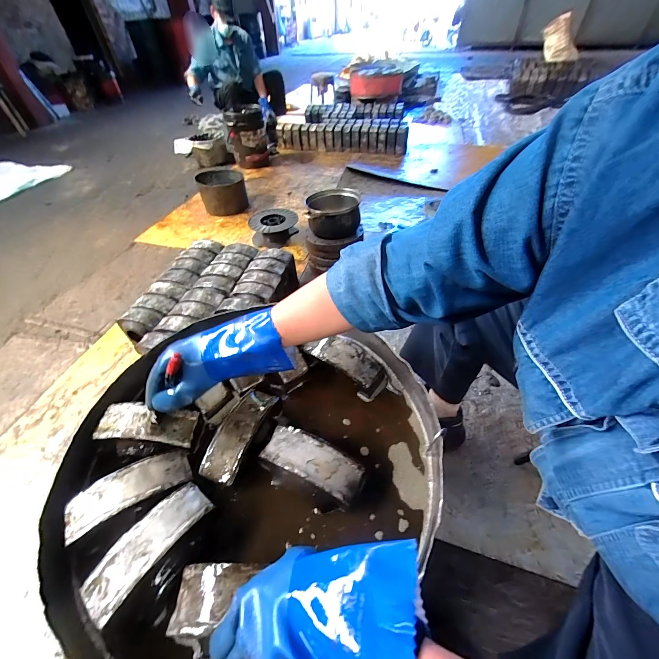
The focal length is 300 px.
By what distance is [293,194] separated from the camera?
1.850m

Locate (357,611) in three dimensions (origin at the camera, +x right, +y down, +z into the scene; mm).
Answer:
(22, 226, 242)

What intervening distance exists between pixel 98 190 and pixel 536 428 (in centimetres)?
268.0

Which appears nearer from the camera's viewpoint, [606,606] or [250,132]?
[606,606]

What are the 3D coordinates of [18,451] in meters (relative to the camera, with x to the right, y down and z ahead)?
(-0.927, 0.365, 0.900)

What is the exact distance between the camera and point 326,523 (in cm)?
44.3

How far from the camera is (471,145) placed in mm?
2298

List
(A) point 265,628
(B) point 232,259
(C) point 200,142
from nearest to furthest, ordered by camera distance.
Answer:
(A) point 265,628
(B) point 232,259
(C) point 200,142

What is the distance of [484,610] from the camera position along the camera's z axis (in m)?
0.620

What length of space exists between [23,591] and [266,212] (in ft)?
4.886

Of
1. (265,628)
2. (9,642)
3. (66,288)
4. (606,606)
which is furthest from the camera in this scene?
(66,288)

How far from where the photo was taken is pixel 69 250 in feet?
5.184

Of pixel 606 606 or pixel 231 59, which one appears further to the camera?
pixel 231 59

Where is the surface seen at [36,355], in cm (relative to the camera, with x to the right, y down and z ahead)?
(-111.3, 10.0, 114.7)

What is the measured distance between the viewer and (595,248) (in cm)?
20.3

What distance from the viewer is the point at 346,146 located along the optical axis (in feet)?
7.496

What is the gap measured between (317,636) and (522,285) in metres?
0.334

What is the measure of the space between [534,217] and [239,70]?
2.769 meters

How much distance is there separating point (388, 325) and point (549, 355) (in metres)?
0.159

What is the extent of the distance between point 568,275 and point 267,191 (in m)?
1.895

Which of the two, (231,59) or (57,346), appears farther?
(231,59)

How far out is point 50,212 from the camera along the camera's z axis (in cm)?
189.5

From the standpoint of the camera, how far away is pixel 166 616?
14.90 inches
